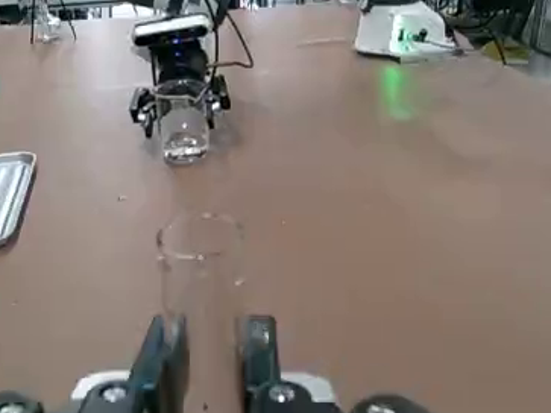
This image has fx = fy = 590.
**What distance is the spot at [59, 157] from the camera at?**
847 millimeters

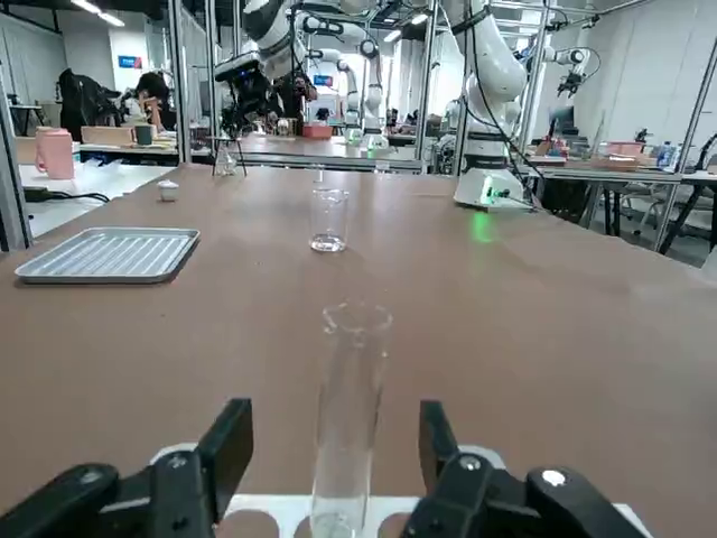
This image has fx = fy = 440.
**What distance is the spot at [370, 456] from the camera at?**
129 millimeters

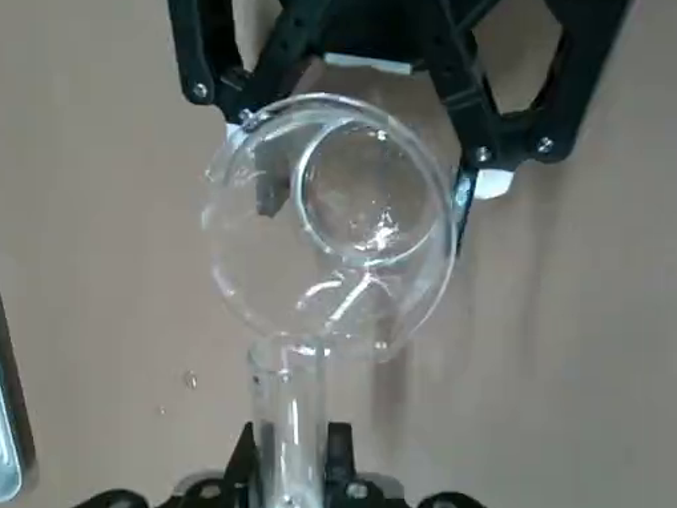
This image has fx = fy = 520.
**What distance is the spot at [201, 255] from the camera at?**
267 millimeters

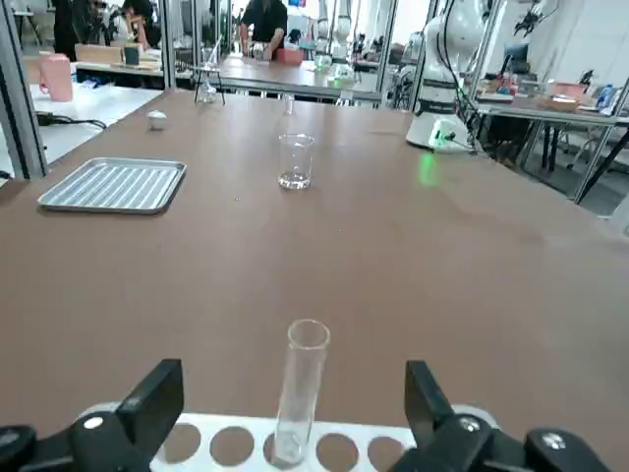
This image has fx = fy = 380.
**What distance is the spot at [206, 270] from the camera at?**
510 millimeters

